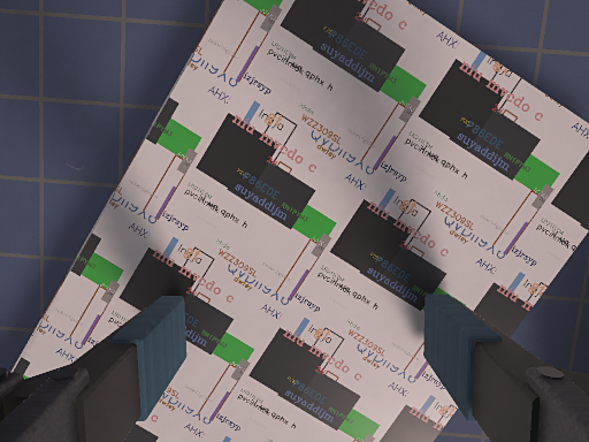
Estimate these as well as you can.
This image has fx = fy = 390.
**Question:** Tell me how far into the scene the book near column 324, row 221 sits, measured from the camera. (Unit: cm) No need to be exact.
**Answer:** 14 cm.

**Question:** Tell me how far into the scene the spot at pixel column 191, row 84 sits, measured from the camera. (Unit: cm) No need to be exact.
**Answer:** 13 cm.

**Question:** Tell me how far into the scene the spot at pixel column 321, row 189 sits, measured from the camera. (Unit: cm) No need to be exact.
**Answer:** 14 cm.

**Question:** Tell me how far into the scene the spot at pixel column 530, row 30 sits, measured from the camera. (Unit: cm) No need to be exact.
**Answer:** 15 cm.

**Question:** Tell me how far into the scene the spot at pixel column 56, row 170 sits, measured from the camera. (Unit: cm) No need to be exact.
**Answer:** 16 cm.

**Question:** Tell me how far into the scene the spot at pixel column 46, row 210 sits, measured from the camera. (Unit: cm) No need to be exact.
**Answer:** 16 cm.

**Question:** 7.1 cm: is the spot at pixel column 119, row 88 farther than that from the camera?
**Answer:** Yes.

